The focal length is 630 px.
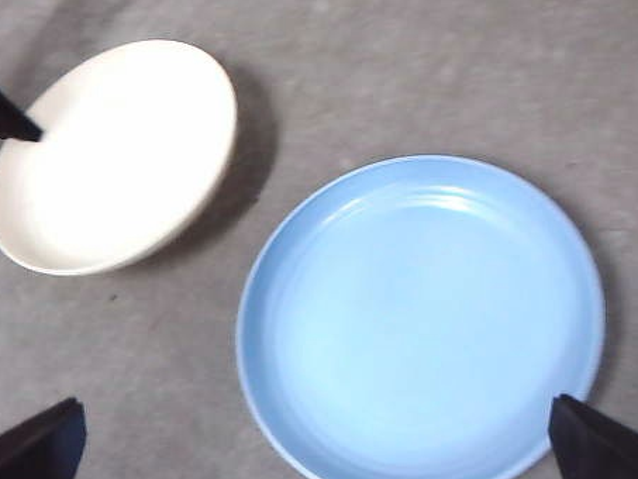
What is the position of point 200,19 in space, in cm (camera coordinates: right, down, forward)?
(-9.9, -18.4, 54.0)

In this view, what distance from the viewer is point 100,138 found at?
0.506 meters

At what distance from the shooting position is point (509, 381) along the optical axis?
13.19 inches

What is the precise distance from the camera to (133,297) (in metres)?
0.439

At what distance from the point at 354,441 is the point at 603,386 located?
0.435ft

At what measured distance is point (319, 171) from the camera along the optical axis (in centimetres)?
43.6

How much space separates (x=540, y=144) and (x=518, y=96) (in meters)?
0.039

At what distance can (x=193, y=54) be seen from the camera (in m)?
0.466

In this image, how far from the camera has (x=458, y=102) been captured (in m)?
0.424

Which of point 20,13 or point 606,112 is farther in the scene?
point 20,13

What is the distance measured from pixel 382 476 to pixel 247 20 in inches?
14.56

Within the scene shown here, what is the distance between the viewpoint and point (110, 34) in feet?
1.870

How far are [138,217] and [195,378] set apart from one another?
0.130 metres

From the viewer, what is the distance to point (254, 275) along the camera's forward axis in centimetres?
38.6

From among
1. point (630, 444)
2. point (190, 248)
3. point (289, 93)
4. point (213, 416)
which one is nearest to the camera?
point (630, 444)

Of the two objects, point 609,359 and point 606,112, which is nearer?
point 609,359

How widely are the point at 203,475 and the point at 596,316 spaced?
0.236 metres

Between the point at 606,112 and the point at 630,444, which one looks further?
the point at 606,112

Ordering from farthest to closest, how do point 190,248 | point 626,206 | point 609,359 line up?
point 190,248, point 626,206, point 609,359

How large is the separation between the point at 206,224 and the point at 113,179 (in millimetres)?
93

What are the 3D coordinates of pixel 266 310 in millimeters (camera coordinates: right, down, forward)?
(-32, 43, 385)

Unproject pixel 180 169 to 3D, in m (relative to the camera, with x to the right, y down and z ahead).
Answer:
(-0.100, -0.051, 0.464)

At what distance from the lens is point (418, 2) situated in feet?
1.545
